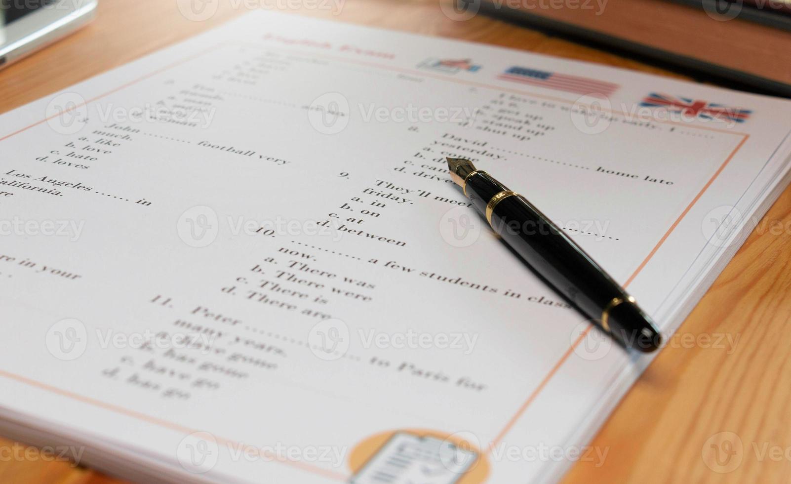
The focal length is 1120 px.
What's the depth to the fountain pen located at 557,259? Around 17.6 inches.
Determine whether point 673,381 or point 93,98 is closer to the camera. Should be point 673,381.
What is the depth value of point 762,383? It's 16.8 inches away.
